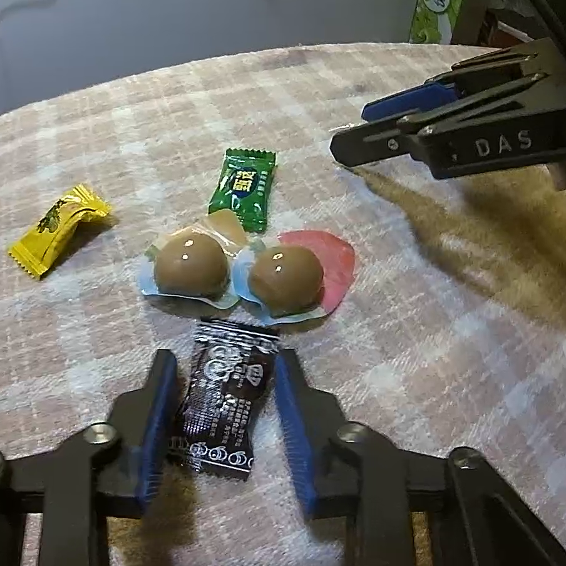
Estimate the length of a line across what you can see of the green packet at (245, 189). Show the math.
True span ≈ 2.4 cm
Endpoints: (217, 185), (269, 193)
Span in the image = sqrt((269 - 217)^2 + (193 - 185)^2) = 53 px
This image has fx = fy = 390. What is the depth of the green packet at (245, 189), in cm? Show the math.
Distance from the camera = focal length * true span / span in the image = 390 * 2.4 / 53 = 17.7 cm
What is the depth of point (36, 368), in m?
0.12
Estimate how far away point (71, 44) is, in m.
0.54
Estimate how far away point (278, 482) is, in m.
0.10
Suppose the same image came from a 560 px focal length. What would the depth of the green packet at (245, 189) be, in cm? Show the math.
Distance from the camera = focal length * true span / span in the image = 560 * 2.4 / 53 = 25.4 cm
